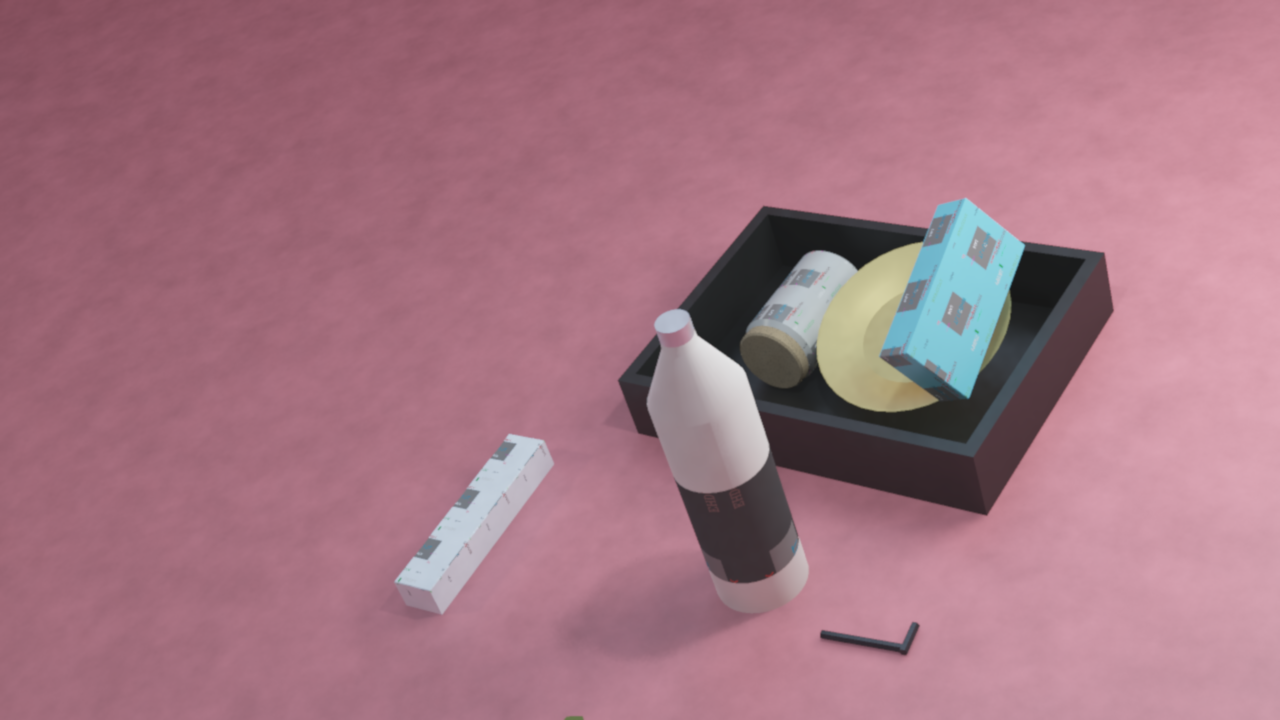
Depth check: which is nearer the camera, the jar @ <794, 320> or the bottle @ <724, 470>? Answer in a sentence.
Of the bottle @ <724, 470> and the jar @ <794, 320>, the one nearer the lens is the bottle.
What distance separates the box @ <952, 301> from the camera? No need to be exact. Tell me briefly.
The depth of the box @ <952, 301> is 1.7m.
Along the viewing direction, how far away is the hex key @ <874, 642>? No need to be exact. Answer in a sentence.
The picture puts the hex key @ <874, 642> at a depth of 1.6m.
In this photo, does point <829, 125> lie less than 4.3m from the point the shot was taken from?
Yes.
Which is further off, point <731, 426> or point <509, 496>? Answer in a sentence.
When point <731, 426> and point <509, 496> are compared by camera distance, the farther is point <509, 496>.
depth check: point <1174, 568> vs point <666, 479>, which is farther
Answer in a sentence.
Of point <1174, 568> and point <666, 479>, the more remote from the camera is point <666, 479>.
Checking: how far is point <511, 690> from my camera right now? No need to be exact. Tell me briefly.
The scene depth at point <511, 690> is 1.6m.
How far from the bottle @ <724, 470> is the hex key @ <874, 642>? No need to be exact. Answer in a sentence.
Measured in 3D, the distance from the hex key @ <874, 642> to the bottle @ <724, 470> is 0.2m.
